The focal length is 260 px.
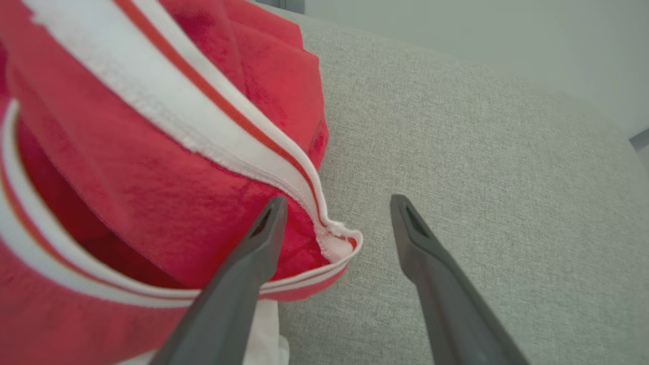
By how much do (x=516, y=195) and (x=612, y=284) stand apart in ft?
0.31

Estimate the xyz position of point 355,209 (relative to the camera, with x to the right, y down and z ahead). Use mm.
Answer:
(22, 19, 179)

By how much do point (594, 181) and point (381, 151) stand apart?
21.1 centimetres

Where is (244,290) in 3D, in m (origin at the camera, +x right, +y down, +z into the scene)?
(-0.021, 0.029, 0.070)

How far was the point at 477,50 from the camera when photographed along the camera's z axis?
1.796 ft

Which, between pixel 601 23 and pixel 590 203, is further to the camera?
pixel 601 23

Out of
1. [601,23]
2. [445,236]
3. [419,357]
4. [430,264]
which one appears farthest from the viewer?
[601,23]

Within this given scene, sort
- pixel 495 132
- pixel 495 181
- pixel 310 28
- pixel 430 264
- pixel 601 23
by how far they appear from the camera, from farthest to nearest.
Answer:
pixel 601 23
pixel 310 28
pixel 495 132
pixel 495 181
pixel 430 264

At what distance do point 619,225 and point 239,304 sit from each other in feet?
1.03

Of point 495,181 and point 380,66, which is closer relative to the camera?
point 495,181

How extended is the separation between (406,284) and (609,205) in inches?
8.61

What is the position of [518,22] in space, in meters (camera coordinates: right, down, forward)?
(0.375, -0.309, 0.482)

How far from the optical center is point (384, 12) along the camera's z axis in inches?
20.83

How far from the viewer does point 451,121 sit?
0.23 meters

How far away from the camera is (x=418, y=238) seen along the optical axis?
82mm

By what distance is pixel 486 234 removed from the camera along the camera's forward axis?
0.19 m

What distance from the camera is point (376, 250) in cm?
16.9

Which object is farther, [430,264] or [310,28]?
[310,28]

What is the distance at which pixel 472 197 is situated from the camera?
19.8 centimetres

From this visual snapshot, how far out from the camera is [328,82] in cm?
23.2

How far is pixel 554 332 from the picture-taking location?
0.533ft

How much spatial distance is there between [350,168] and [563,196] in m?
0.19
